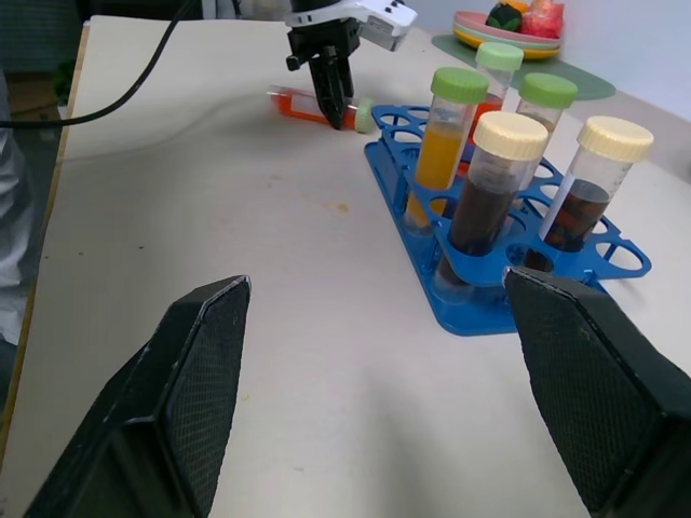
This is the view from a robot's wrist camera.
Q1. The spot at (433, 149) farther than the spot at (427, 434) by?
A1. 79 mm

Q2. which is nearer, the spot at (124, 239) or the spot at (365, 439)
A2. the spot at (365, 439)

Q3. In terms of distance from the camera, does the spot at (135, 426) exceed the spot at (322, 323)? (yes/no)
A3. no

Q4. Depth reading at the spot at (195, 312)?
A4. 74 mm

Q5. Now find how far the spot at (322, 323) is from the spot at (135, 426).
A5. 198 mm

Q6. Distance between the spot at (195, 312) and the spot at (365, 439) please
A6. 152 mm

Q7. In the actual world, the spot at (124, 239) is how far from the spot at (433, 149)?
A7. 216 mm

